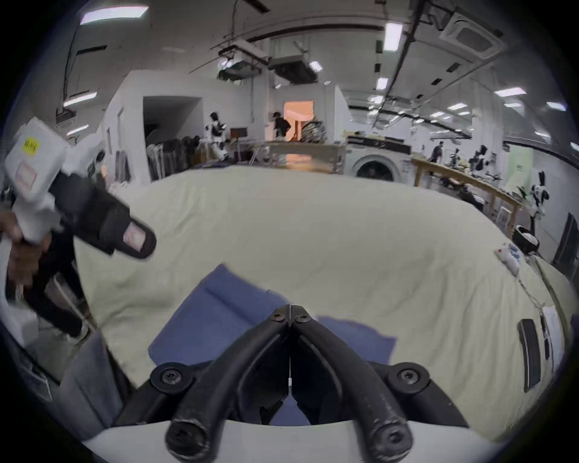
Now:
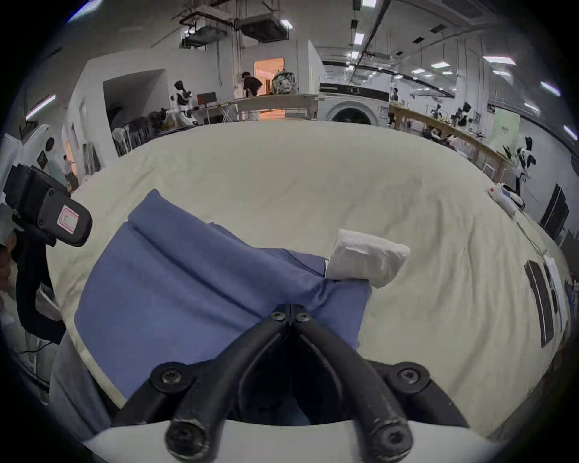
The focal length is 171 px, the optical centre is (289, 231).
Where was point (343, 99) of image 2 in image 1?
[368, 152]
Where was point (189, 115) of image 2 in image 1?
[221, 147]
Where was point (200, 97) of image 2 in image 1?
[232, 131]
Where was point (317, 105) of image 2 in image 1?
[344, 156]
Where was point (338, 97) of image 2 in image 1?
[364, 149]
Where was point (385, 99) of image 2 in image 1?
[408, 151]
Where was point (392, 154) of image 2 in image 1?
[411, 223]
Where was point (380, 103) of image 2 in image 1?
[403, 156]
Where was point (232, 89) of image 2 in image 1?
[263, 127]
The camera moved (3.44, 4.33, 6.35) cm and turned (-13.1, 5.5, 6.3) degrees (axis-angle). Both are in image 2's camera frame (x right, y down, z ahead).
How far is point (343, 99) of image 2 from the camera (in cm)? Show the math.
Match in image 1: (368, 152)
Lens distortion: too large to triangulate
Depth ≈ 105.5 cm
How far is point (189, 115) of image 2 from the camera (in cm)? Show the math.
Match in image 1: (221, 147)
Lens distortion: too large to triangulate
Depth ≈ 277.4 cm
